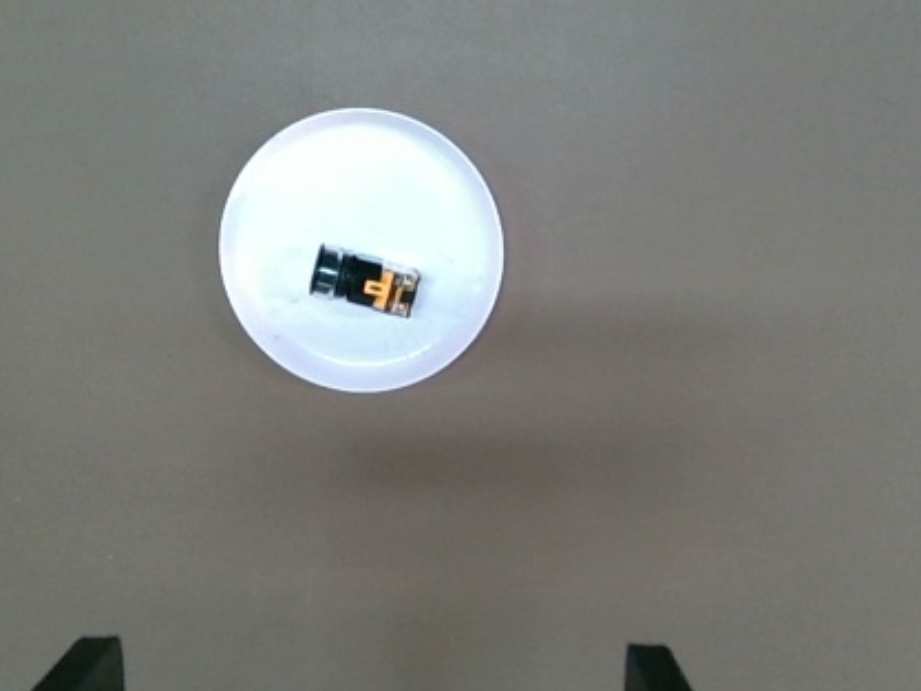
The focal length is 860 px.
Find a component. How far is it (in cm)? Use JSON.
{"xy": [347, 274], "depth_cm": 54.3}
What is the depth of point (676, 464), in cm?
60.7
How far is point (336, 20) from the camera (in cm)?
54.4
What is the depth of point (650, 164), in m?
0.56
